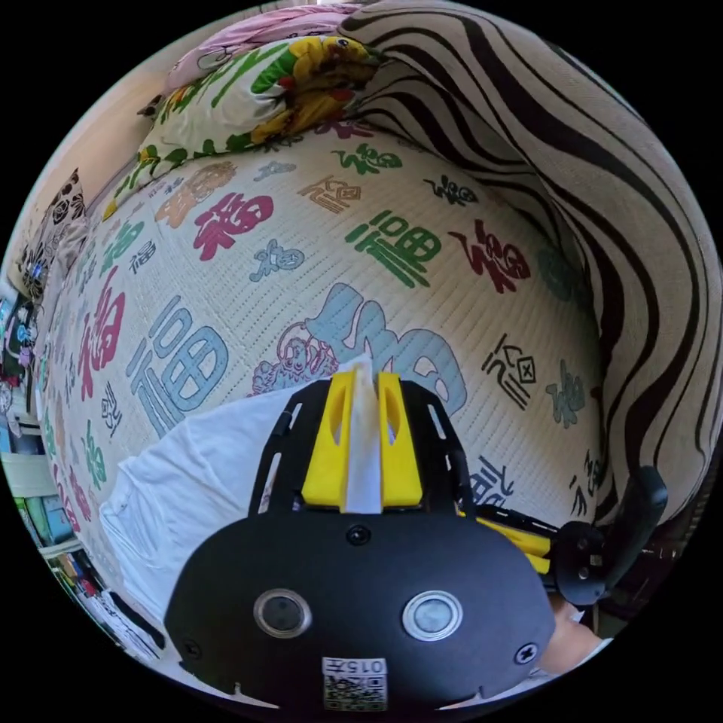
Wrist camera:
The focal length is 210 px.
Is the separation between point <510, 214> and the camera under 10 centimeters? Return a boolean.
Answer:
false
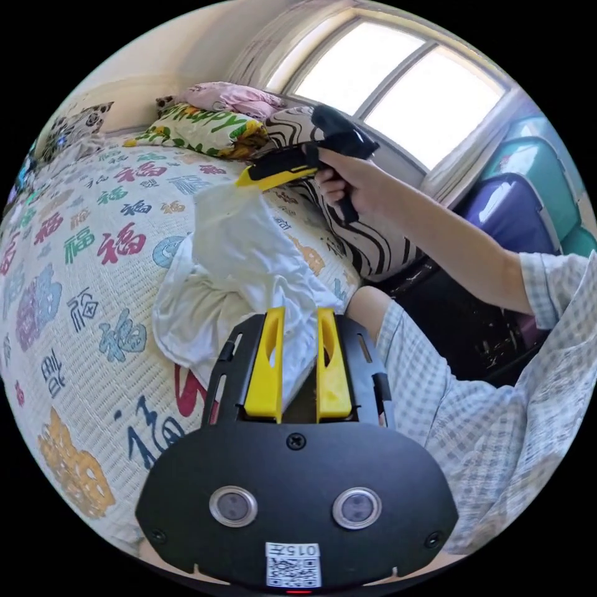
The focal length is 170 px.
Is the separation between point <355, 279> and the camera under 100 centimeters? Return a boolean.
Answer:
true
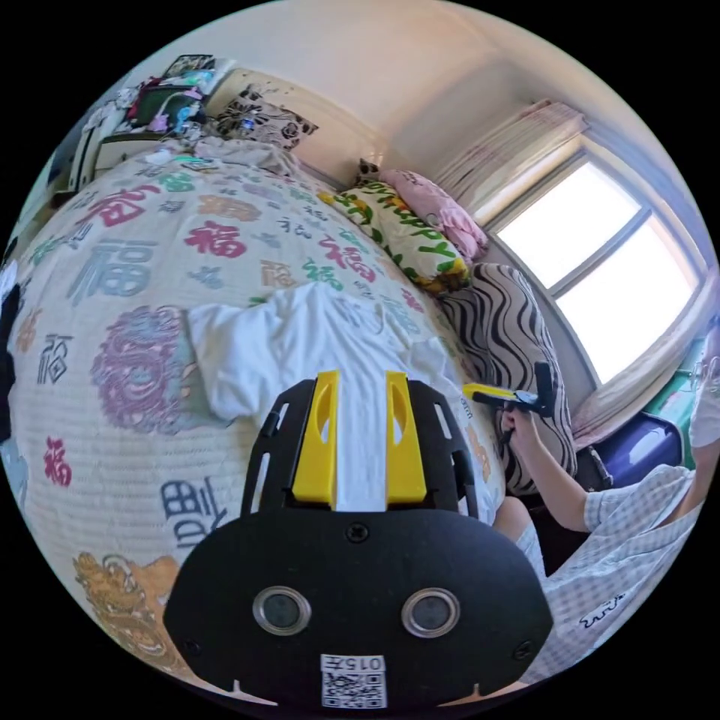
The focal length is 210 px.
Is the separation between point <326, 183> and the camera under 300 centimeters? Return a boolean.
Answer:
true
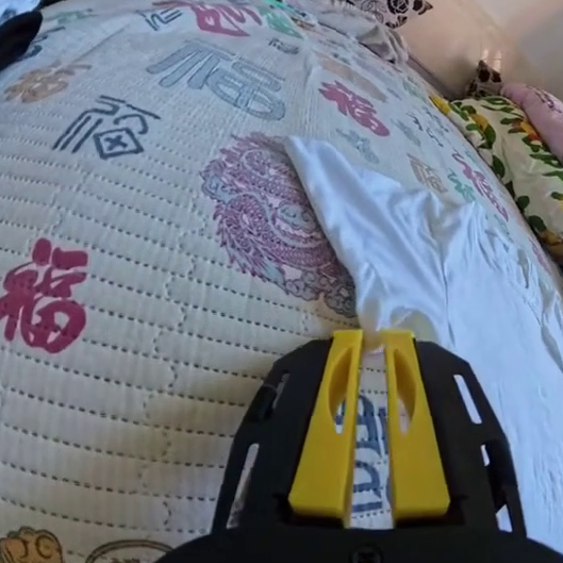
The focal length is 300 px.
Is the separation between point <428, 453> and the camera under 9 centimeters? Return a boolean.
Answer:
true
